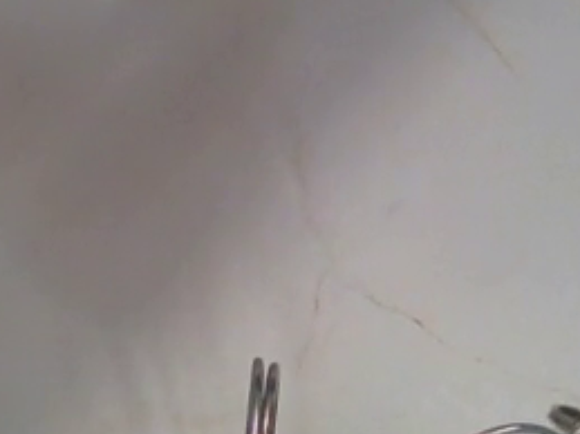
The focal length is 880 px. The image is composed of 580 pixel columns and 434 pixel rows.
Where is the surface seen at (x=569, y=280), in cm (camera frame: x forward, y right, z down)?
(31.2, 9.7, 2.2)

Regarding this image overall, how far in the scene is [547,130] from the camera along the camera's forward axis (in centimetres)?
34.8

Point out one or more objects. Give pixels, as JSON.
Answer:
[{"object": "keyring", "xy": [263, 417]}]

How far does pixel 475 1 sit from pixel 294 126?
0.354ft

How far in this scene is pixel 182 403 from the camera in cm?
27.5

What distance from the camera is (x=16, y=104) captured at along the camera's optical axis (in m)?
0.332

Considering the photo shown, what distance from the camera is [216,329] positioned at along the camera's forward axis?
0.290 metres

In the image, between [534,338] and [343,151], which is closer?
[534,338]

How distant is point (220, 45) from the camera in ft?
1.170

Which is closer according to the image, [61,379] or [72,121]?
[61,379]

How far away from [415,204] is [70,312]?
5.05 inches

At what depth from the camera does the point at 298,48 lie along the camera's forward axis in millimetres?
360

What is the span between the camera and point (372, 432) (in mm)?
276

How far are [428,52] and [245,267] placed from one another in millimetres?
127

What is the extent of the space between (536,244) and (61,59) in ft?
0.639

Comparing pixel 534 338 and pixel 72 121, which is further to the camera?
pixel 72 121

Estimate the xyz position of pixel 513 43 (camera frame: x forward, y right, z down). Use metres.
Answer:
(0.372, 0.093, -0.073)

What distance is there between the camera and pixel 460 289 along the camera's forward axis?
30.7 cm
